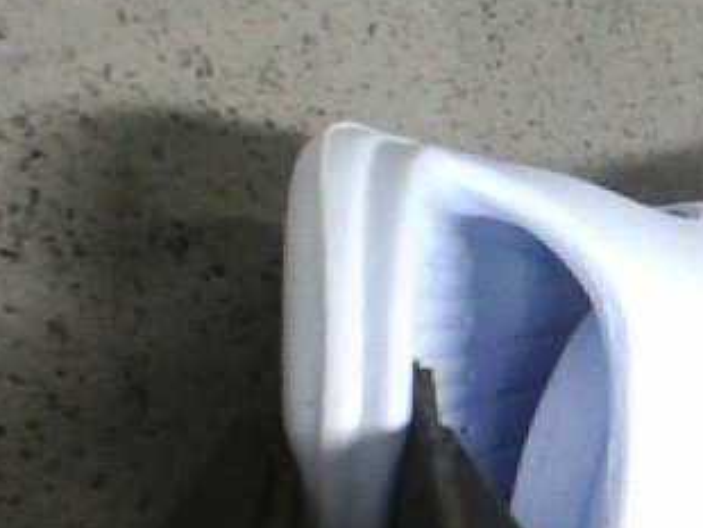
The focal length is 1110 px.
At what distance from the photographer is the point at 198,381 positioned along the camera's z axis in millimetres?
169

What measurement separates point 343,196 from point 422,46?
10.7 centimetres

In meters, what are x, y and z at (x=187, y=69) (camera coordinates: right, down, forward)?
(-0.026, -0.031, 0.177)

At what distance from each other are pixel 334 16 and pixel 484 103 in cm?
4.7

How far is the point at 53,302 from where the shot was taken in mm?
152

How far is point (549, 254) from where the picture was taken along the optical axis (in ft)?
0.549

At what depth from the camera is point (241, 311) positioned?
0.583 ft

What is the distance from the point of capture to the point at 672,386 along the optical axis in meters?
0.150

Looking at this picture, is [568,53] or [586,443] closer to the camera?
[586,443]

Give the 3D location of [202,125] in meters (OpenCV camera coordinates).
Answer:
(-0.024, -0.022, 0.178)

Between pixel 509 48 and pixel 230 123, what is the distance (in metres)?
0.091

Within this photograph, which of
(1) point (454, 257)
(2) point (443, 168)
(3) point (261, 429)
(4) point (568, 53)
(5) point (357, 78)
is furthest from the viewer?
(4) point (568, 53)

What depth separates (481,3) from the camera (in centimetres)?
24.5

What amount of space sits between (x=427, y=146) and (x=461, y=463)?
0.154ft

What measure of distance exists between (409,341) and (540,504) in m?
0.061

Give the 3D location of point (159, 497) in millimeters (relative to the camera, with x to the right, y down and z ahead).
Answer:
(-27, 33, 160)

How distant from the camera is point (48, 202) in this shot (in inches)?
6.06

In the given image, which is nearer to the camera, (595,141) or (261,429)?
(261,429)

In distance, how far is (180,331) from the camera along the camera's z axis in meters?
0.168

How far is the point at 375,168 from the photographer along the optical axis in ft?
0.430

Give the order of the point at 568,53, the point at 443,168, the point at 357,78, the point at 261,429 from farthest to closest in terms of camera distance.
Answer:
the point at 568,53 → the point at 357,78 → the point at 443,168 → the point at 261,429

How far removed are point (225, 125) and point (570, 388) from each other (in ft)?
0.227

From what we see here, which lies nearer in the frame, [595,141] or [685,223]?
[685,223]
